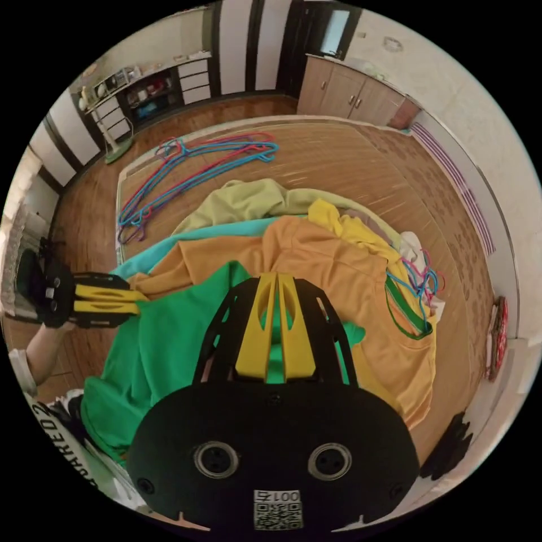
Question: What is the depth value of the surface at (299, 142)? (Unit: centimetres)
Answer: 39.1 cm

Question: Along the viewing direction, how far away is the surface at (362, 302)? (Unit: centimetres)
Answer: 23.5 cm

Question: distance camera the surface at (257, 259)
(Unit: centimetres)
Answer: 23.5 cm

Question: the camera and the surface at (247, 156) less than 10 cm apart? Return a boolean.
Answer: false

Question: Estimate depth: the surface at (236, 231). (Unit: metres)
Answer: 0.248 m

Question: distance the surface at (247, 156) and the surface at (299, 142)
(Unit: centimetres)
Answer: 20.0 cm

